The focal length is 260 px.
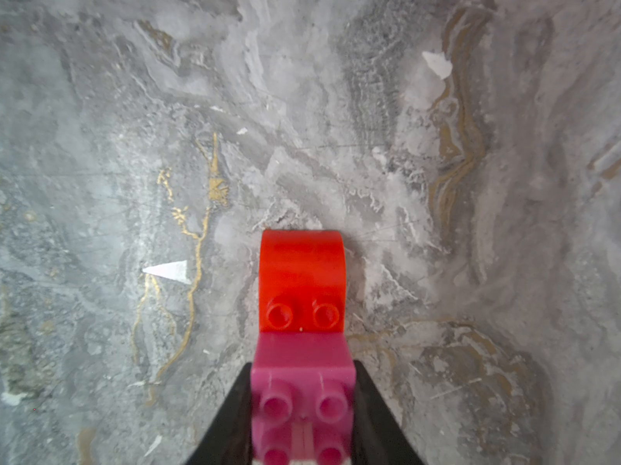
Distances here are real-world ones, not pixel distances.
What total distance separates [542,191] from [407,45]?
81mm

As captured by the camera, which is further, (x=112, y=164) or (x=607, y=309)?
(x=607, y=309)

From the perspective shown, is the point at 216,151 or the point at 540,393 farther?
the point at 540,393

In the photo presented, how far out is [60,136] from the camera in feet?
0.315

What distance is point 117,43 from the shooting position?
0.300 ft

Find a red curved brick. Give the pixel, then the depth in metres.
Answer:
(300, 278), 0.091 metres

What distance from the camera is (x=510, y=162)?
0.110 meters

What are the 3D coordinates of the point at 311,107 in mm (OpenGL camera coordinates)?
(0, 45, -100)

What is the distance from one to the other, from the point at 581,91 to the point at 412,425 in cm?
15.7

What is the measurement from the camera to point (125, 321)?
11.2 cm

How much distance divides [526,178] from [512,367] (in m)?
0.085

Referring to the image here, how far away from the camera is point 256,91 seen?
0.320 feet

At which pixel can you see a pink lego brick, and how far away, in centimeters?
(300,386), 7.6 centimeters

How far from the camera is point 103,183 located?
0.100m

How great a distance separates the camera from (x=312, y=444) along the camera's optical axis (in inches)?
3.02

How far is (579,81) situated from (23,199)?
22.5 centimetres

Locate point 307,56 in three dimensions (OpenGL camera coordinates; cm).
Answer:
(-0.1, 6.1, -9.7)

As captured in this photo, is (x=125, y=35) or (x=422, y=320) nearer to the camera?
(x=125, y=35)

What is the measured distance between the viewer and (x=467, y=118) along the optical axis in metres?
0.105
